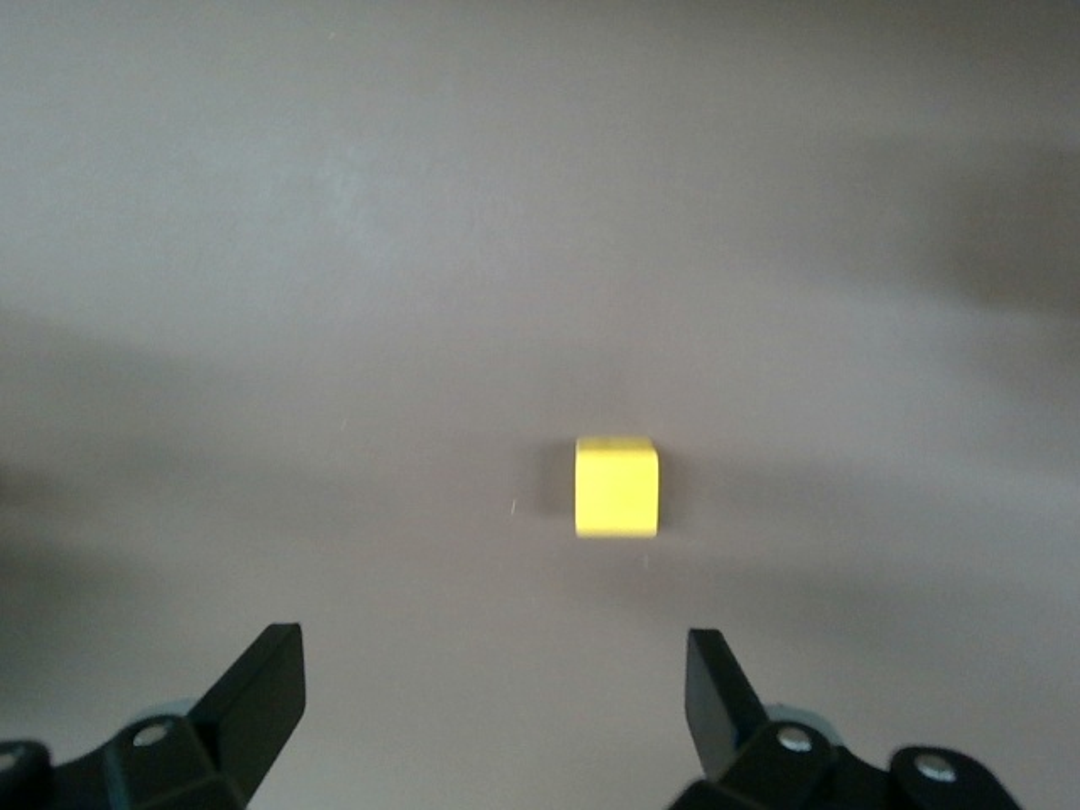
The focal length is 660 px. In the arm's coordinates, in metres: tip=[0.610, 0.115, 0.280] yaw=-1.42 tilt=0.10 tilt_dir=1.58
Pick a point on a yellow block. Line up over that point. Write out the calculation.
Yellow block: at (616, 471)
Spot straight below the gripper: (563, 454)
Offset right in the picture: about 0.034 m
Offset up in the picture: about -0.002 m
Picture right, in the arm's axes = (cos(yaw), sin(yaw)) = (cos(-1.42), sin(-1.42)) = (0.150, -0.989)
Picture up, in the arm's axes = (-sin(yaw), cos(yaw)) = (0.989, 0.150)
Move = offset right * picture right + offset up * picture up = 0.034 * (0.150, -0.989) + (-0.002) * (0.989, 0.150) = (0.003, -0.034) m
New position = tip + move = (0.610, 0.115) + (0.003, -0.034) = (0.613, 0.081) m
Distance to move = sqrt(0.003^2 + (-0.034)^2) = 0.034 m
Already lined up (within 0.02 m)? 0.034 >= 0.02, so no
